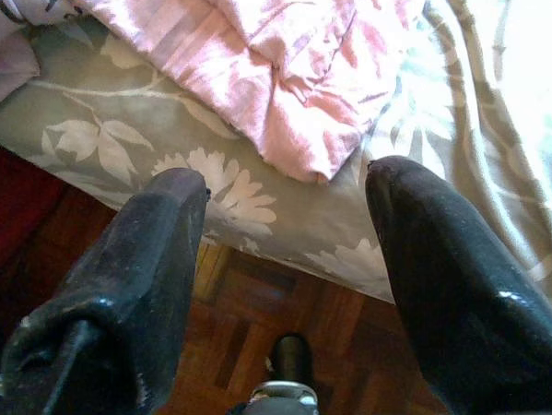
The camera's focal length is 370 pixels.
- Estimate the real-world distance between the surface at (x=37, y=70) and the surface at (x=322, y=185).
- 23.5 cm
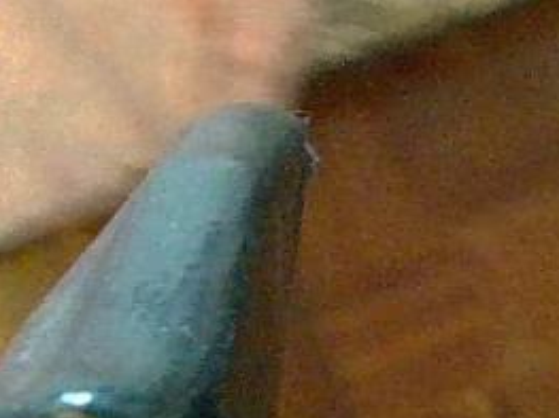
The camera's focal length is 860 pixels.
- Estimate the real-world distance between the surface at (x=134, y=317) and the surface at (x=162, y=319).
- 0.2 cm
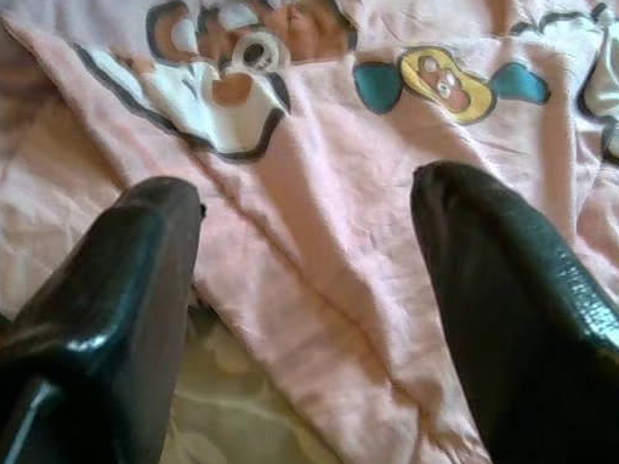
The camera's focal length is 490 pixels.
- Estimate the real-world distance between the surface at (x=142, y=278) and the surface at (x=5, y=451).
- 2.4 cm
